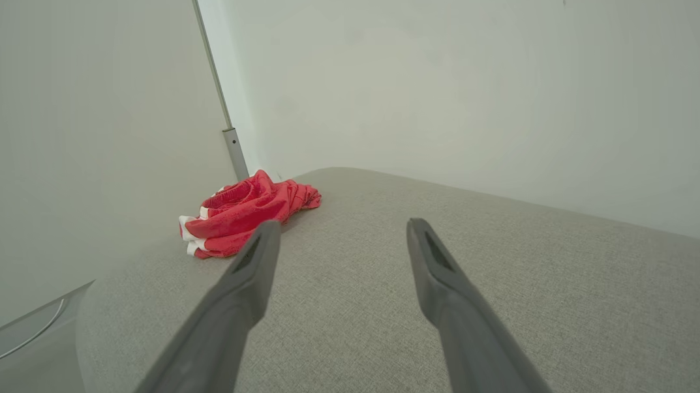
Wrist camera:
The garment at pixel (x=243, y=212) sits 38.5 cm from the camera.
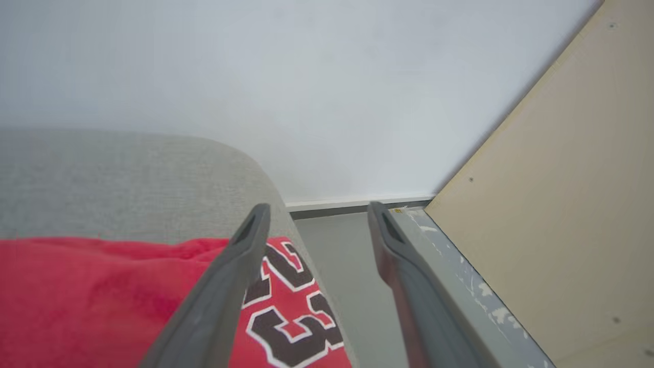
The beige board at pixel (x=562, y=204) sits 59.8 cm from the camera.
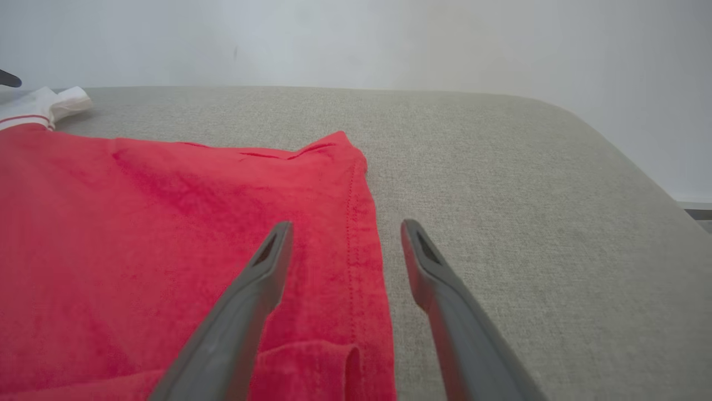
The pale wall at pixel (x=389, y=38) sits 40.4 cm from the camera.
